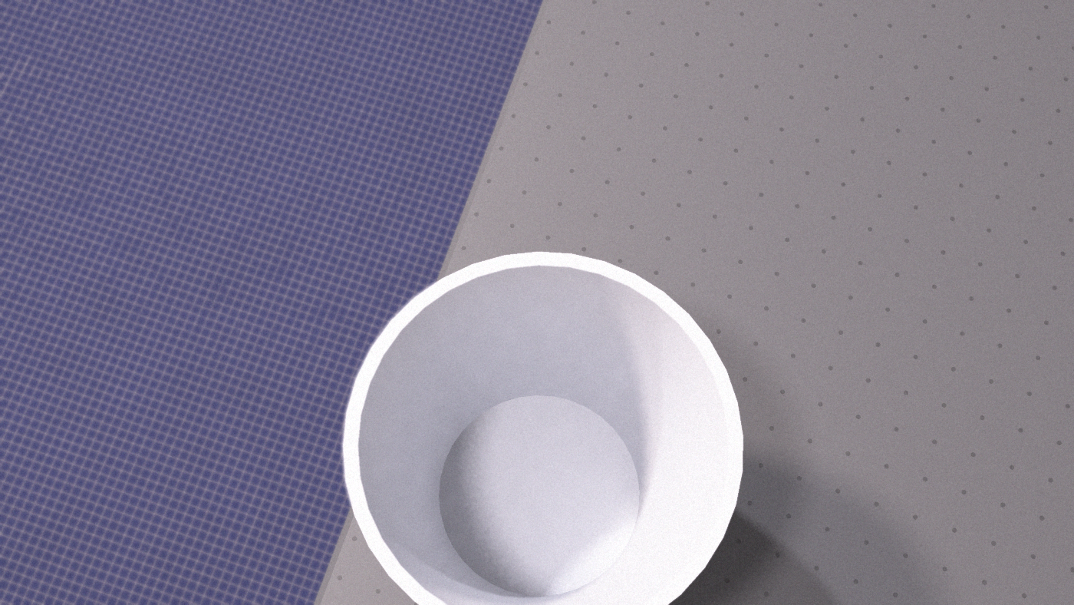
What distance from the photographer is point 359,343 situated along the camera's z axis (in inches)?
46.58

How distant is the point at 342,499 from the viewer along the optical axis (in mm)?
1144

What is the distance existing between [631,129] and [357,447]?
0.145 metres

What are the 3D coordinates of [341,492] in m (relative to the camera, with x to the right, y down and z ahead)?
(-0.168, 0.163, 1.145)

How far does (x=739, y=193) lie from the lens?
373mm

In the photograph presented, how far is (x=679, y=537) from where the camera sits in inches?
11.47

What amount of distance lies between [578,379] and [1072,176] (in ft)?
0.510

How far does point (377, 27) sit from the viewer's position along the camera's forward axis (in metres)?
1.273

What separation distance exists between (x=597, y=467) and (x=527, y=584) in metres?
0.035

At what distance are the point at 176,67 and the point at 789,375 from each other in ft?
3.335

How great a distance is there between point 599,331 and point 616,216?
2.71 inches

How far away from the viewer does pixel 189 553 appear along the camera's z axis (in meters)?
1.129

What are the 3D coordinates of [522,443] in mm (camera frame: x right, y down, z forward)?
(-4, 37, 348)

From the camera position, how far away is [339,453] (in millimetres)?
1155

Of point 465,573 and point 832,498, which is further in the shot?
point 832,498

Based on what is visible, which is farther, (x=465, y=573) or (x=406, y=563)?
(x=465, y=573)

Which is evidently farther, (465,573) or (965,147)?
(965,147)

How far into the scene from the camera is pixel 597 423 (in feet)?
1.148

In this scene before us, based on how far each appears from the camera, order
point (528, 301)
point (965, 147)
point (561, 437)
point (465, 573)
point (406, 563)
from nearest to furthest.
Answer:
point (406, 563)
point (528, 301)
point (465, 573)
point (561, 437)
point (965, 147)

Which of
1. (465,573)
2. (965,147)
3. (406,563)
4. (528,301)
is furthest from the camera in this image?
(965,147)

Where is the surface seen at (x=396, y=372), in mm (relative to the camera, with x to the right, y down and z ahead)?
(-31, 15, 291)

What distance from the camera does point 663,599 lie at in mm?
266

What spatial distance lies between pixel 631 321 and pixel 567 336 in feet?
0.081
